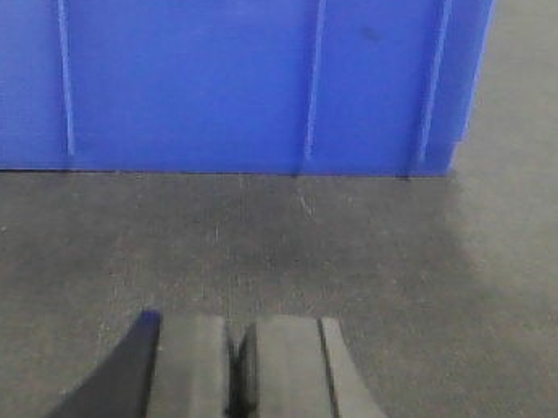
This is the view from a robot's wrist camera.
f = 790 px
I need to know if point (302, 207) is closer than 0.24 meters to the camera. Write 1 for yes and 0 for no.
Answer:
0
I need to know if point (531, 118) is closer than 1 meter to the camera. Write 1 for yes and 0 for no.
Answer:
1
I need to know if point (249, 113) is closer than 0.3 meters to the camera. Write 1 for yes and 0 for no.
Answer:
0
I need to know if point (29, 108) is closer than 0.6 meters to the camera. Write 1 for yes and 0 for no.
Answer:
1
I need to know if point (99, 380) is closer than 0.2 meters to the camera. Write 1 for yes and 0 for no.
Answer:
1
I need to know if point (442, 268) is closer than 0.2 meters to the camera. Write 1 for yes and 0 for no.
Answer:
0
